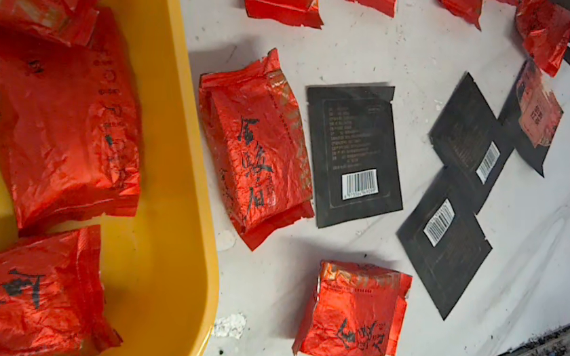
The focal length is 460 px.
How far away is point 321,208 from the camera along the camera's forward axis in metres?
0.308

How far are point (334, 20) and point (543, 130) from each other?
0.279 meters

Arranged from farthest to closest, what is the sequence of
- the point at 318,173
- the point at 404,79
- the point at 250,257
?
the point at 404,79 > the point at 318,173 > the point at 250,257

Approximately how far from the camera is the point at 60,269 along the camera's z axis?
0.646 ft

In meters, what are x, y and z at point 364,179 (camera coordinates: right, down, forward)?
(0.057, 0.000, 0.329)

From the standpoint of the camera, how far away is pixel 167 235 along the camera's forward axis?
221mm

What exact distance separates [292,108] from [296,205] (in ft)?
0.185

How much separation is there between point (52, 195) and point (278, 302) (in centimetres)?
15.0

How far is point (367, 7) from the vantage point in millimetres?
330

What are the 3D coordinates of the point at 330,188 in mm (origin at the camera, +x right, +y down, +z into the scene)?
(31, 5, 312)

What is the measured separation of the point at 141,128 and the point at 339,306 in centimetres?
15.9

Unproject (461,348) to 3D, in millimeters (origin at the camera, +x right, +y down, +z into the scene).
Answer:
(148, 132, 399)

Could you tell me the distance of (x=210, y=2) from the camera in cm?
26.1

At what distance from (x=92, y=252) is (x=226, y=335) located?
0.101 m

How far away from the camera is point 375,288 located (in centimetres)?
30.6

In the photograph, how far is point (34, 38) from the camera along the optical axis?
0.194 m

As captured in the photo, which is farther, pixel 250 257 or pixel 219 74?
pixel 250 257

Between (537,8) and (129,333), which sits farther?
(537,8)

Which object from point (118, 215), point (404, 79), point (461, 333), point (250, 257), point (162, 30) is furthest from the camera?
point (461, 333)

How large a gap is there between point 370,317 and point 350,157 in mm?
99

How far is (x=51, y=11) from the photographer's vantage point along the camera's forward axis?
179mm

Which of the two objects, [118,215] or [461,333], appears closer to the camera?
[118,215]

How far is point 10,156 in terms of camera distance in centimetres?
19.0
